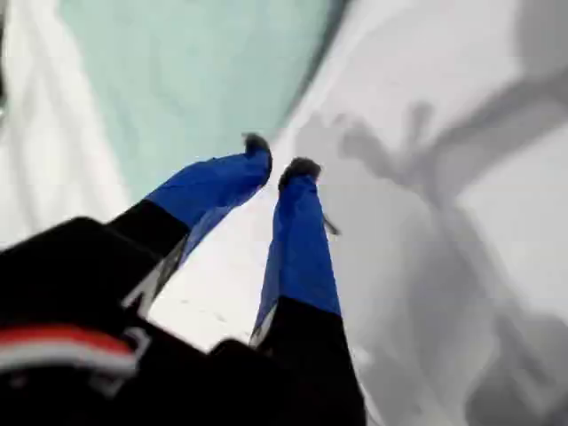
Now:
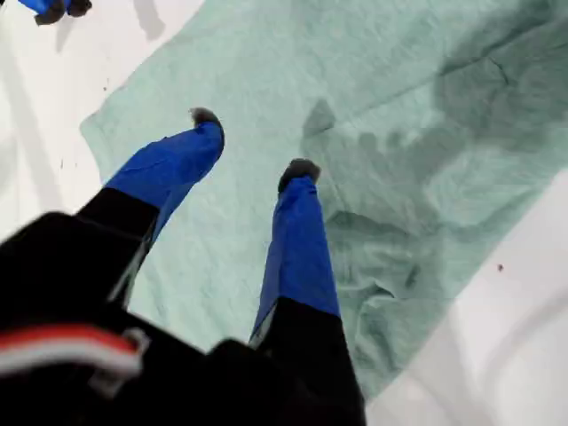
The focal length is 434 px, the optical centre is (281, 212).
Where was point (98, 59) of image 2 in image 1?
out of view
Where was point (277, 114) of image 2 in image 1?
out of view
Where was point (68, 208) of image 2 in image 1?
[43, 142]
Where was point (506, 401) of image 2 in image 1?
out of view
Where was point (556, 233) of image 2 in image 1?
out of view
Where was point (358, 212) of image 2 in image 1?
out of view
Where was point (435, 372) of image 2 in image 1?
out of view
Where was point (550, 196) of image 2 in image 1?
out of view
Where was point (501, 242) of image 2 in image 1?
out of view
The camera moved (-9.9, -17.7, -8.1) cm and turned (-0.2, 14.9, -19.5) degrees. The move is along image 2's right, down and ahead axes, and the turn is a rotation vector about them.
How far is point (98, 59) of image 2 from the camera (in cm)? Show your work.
Same point in image 1: out of view, so can't triangulate
Depth ~ 42.6 cm
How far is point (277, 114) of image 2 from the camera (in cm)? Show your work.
Same point in image 1: out of view, so can't triangulate
Depth ~ 29.7 cm
